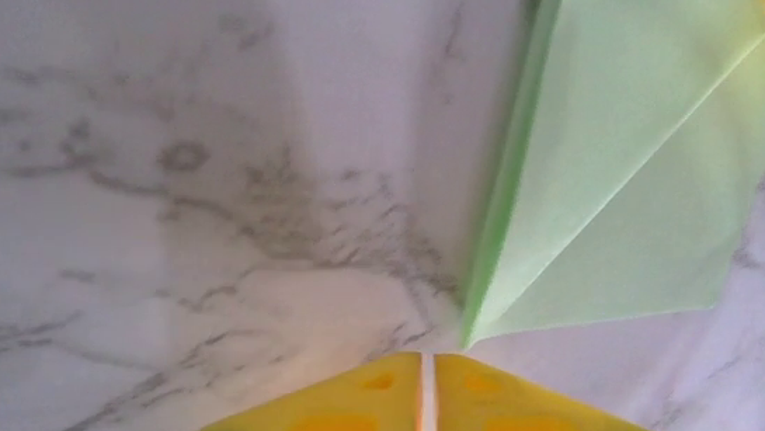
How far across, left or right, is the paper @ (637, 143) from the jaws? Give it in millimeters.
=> right: 42
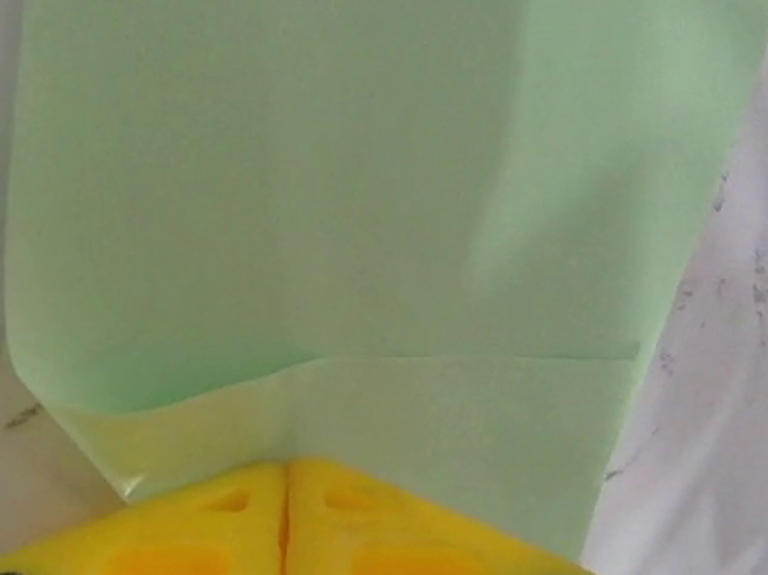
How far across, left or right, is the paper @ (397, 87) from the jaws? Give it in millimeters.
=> right: 12
